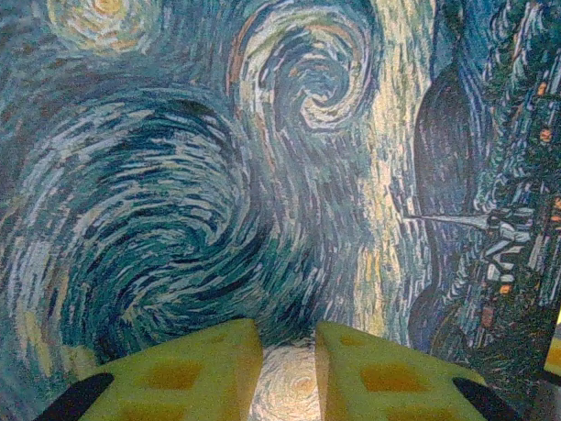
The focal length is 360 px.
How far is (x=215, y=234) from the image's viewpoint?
79 millimetres

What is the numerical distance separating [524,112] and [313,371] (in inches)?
3.63

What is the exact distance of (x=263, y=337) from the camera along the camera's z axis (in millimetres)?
89

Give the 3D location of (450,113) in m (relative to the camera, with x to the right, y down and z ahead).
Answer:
(0.044, -0.025, 0.091)

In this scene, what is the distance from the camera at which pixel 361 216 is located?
0.09 metres

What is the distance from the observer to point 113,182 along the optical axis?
70mm

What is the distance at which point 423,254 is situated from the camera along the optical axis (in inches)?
3.96

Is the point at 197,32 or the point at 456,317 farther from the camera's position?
the point at 456,317

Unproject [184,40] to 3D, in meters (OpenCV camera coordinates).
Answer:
(-0.019, -0.033, 0.069)

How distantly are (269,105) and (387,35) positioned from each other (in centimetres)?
3.3

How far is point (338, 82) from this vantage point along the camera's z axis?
0.08m

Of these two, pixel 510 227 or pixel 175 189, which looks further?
pixel 510 227

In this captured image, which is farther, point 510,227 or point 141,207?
point 510,227

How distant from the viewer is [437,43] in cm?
8.8

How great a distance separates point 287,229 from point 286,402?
0.164 feet

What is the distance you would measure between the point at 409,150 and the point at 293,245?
0.123ft

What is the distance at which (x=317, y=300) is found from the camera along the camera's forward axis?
9.2 cm

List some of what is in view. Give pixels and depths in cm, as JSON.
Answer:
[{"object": "painted lid", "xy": [213, 172], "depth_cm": 7.6}]
